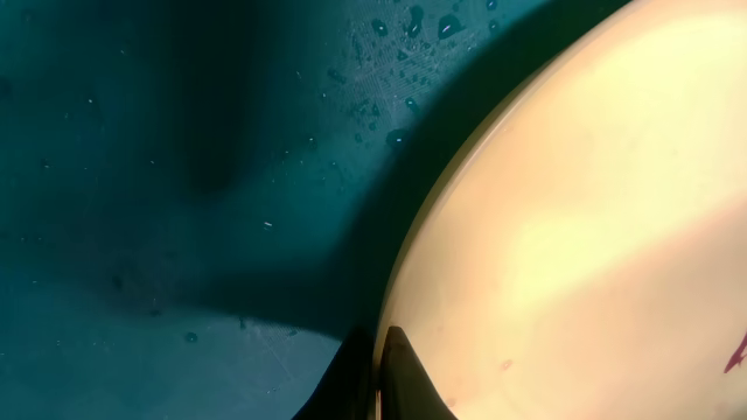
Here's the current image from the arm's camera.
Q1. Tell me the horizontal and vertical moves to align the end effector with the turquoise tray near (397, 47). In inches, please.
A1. 0.2 inches right, 2.7 inches up

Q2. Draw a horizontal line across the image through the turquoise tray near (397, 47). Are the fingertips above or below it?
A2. below

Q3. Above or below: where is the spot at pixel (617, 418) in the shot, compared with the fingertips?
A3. below

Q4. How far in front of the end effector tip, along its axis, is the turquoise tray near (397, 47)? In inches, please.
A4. 0.5 inches

